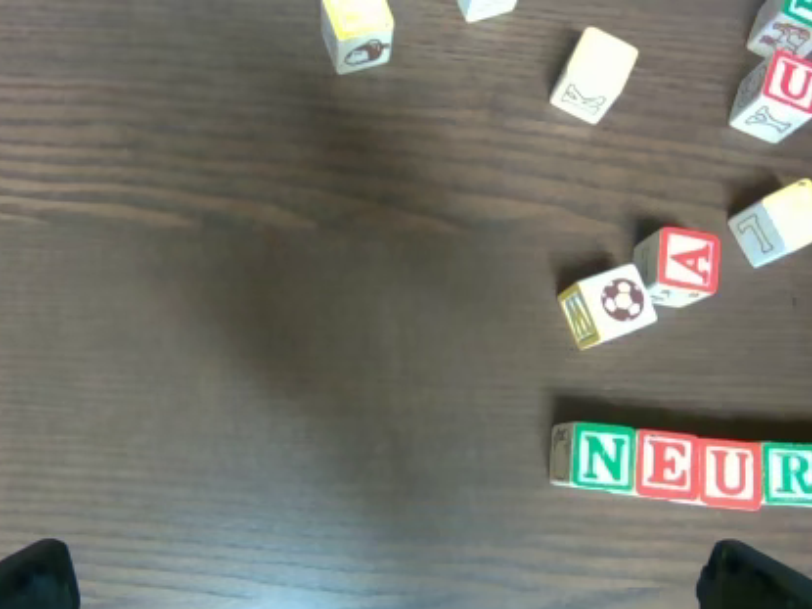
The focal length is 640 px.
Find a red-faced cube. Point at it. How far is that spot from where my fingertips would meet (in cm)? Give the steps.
Where the fingertips would meet: at (375, 578), depth ≈ 9.5 cm
Red-faced cube: at (679, 253), depth ≈ 30.6 cm
Forward = object depth − fingertip depth = 30.6 − 9.5 = 21.1 cm
Right of the fingertips ≈ 14.5 cm
Down from the fingertips ≈ -8.2 cm
Distance = √(forward² + right² + down²) = √(21.1² + 14.5² + (-8.2)²) = 26.9 cm
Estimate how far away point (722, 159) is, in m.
0.35
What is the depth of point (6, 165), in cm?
32.2
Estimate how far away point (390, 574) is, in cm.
30.1
